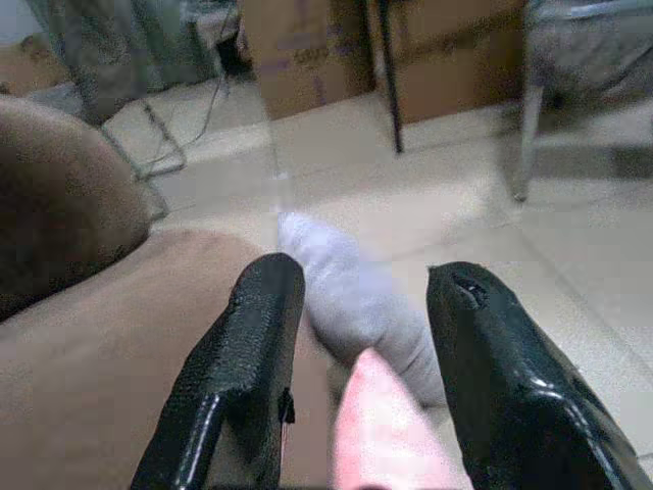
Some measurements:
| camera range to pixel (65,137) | 22.2 in |
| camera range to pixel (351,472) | 14.0 in |
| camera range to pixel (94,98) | 46.7 in |
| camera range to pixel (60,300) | 22.6 in |
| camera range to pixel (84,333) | 19.1 in |
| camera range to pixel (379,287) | 20.6 in |
